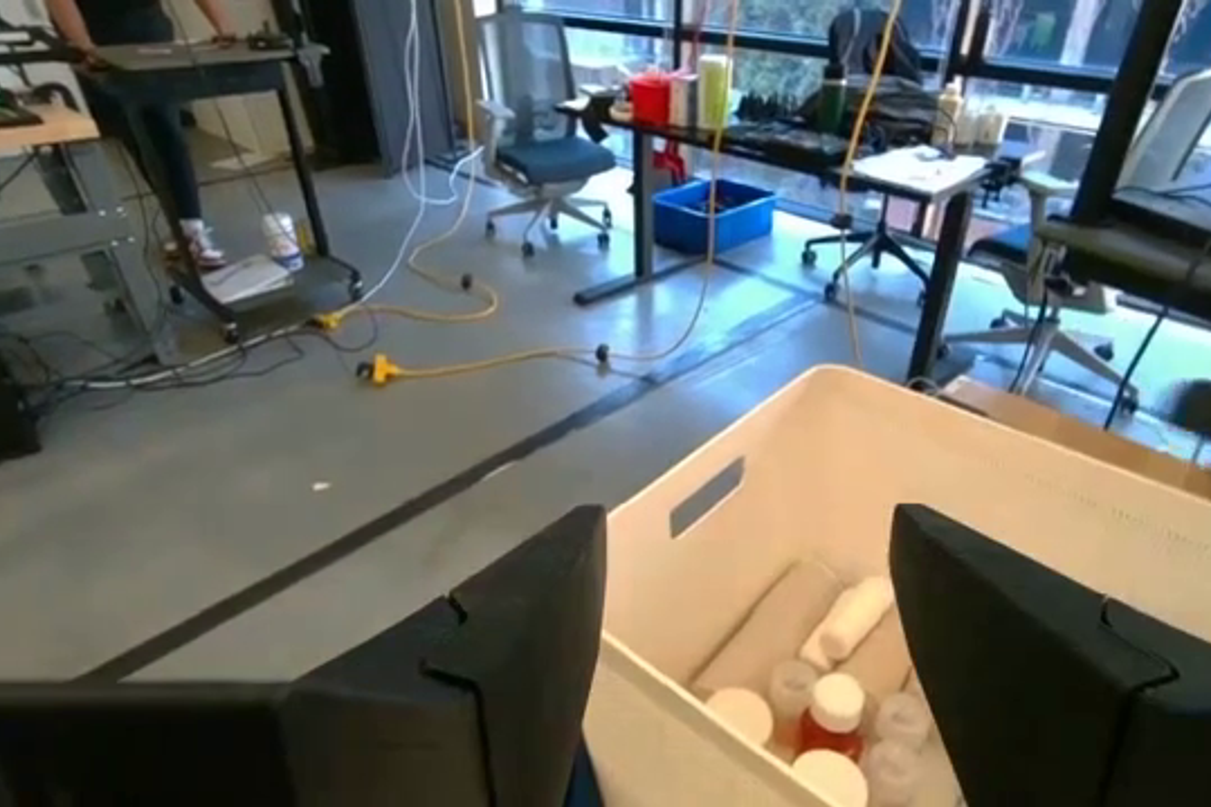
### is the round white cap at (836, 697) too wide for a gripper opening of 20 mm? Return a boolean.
True

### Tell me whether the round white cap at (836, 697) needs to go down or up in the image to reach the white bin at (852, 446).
Up.

